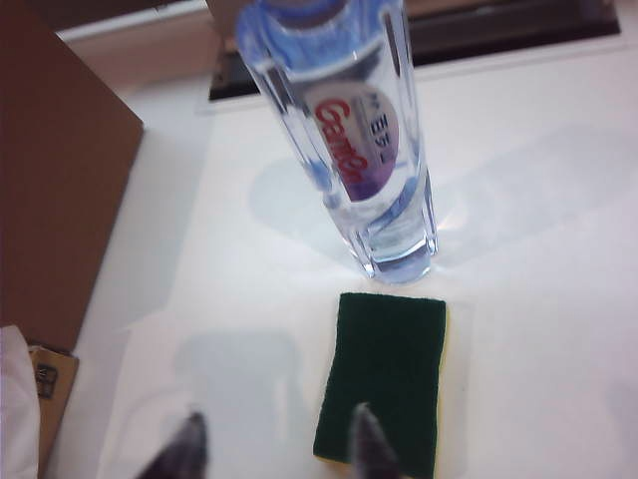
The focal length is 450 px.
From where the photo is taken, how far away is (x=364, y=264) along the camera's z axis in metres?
0.311

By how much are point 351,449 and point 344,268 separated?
0.412 ft

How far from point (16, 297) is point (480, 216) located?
338mm

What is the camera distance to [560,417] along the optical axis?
26.3cm

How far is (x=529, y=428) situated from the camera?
26.5 cm

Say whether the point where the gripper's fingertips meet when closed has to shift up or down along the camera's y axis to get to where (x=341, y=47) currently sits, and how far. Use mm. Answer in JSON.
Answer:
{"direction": "up", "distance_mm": 98}

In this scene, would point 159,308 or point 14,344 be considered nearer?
point 14,344

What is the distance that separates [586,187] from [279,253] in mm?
227

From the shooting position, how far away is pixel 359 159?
189mm

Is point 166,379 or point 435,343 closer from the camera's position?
point 435,343

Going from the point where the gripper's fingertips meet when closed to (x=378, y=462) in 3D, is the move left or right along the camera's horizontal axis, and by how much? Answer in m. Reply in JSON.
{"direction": "right", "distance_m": 0.019}

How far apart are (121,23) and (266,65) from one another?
51.5cm

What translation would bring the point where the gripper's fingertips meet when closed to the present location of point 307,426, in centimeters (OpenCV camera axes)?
(-0.2, 8.7, 20.3)

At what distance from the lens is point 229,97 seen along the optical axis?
45.2 centimetres

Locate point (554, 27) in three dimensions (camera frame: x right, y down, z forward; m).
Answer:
(0.191, -0.174, 0.377)

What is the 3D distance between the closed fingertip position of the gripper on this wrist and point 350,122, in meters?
0.110

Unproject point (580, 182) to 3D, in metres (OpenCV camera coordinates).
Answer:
(0.178, -0.039, 0.317)

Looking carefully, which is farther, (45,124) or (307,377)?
(45,124)

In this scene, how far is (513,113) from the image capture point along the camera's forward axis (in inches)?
13.97

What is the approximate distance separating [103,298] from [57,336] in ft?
0.151

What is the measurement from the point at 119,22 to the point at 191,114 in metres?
0.215

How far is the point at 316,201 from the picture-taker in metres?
0.372

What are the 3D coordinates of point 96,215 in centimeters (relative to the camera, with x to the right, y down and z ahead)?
(-20.0, -2.0, 39.9)

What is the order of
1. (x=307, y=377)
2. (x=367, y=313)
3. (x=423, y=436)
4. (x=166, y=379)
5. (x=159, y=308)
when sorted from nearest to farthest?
(x=423, y=436)
(x=367, y=313)
(x=307, y=377)
(x=166, y=379)
(x=159, y=308)

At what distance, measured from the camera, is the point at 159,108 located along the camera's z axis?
475mm

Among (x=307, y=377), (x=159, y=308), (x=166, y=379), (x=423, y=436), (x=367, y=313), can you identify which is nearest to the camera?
(x=423, y=436)

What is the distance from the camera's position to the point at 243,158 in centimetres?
41.4
